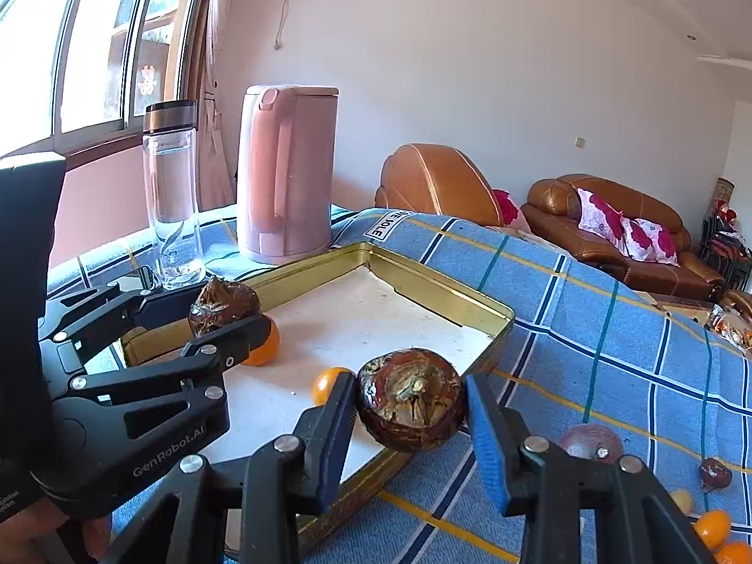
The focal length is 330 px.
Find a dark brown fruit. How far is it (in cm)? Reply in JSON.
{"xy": [411, 402], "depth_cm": 10.1}
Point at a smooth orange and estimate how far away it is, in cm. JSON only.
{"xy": [260, 359], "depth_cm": 22.9}
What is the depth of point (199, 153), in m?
1.665
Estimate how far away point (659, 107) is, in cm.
205.8
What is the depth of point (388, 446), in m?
0.103
